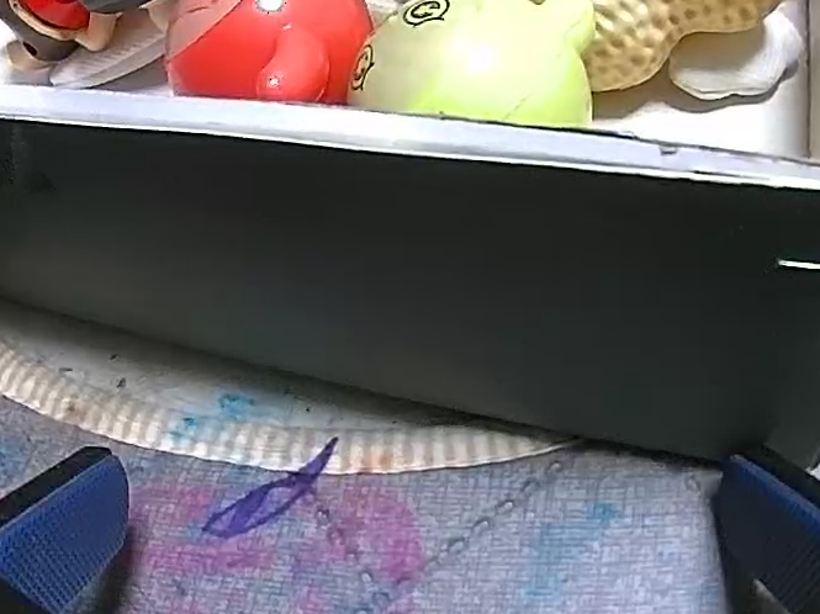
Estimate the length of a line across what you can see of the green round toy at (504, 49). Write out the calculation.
Actual size ≈ 4.2 cm
Edge pixels: (368, 41), (584, 54)
Apparent size = √((584 − 368)² + (54 − 41)²) = 216 px
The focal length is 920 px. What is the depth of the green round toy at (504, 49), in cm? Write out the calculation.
Depth = focal length × actual size / apparent size = 920 × 4.2 / 216 = 17.9 cm
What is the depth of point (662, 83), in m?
0.222
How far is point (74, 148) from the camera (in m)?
0.142
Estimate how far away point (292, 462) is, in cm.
17.5
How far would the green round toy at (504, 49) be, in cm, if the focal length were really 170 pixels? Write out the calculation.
Depth = focal length × actual size / apparent size = 170 × 4.2 / 216 = 3.3 cm
